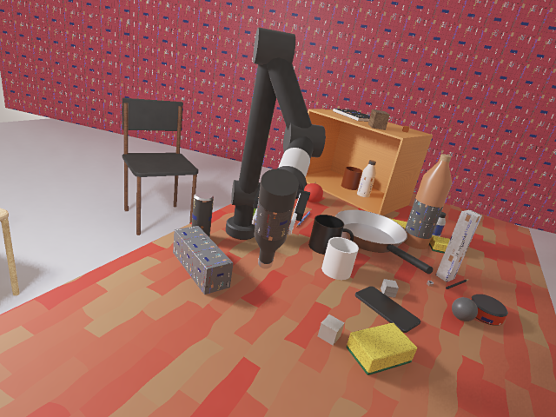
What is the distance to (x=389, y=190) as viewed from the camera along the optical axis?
4.498 ft

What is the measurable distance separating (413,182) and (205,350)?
114.6 cm

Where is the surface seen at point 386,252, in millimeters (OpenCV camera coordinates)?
(341, 138, 1144)

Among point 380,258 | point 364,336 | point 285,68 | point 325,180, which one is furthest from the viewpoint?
point 325,180

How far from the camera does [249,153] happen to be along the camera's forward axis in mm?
937

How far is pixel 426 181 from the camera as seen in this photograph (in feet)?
3.731

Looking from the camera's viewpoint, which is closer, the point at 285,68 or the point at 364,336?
the point at 364,336

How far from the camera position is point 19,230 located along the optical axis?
233.2 centimetres

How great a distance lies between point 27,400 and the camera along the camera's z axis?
0.536 m

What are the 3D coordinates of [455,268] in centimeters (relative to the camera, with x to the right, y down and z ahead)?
(50.4, 16.9, 103.1)

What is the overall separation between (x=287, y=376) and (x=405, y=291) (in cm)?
45.3

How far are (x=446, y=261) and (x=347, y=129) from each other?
0.883 meters

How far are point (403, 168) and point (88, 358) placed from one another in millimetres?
1179

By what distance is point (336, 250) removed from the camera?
932mm

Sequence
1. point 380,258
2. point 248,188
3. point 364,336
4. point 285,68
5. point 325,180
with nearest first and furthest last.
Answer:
point 364,336
point 285,68
point 248,188
point 380,258
point 325,180

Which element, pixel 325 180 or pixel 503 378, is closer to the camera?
pixel 503 378

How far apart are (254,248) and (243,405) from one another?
495 mm

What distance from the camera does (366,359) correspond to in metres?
0.683

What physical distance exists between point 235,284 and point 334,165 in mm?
1095

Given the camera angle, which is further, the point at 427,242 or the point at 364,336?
the point at 427,242

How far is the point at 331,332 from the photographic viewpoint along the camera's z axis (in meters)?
0.732

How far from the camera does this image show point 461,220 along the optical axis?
0.983m

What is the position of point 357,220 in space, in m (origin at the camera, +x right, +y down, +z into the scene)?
(0.285, 0.042, 1.302)
